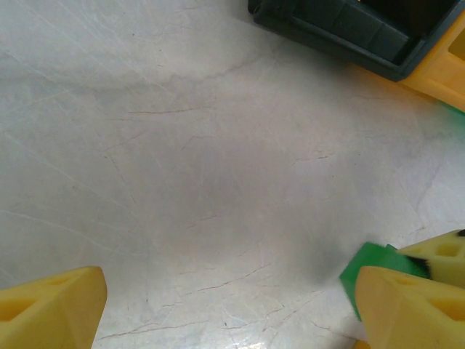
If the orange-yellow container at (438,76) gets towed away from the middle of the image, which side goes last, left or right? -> left
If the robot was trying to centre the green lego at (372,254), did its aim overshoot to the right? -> no
